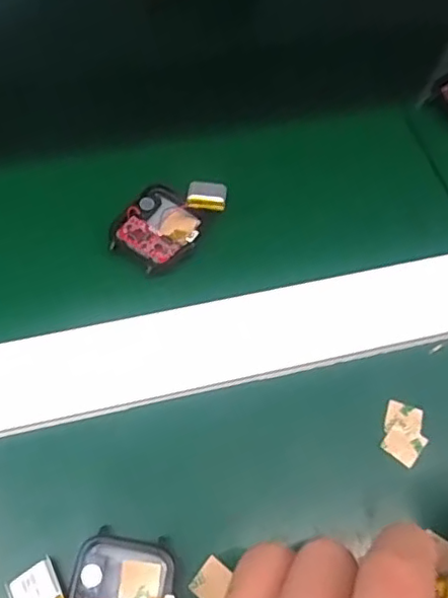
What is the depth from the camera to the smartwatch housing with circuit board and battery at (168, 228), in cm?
29.7
